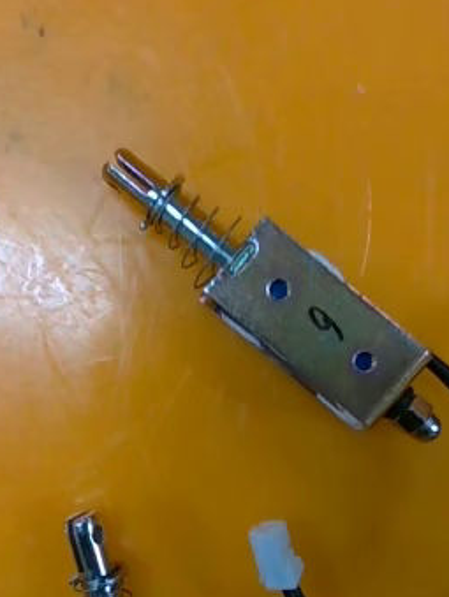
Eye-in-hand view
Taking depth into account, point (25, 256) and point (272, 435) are 1.9 inches apart.
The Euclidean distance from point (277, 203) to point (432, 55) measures 1.3 inches.
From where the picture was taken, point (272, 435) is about 4.3 inches away.
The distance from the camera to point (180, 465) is 4.3 inches.
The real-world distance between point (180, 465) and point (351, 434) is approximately 1.1 inches.
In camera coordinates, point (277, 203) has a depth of 4.4 inches.
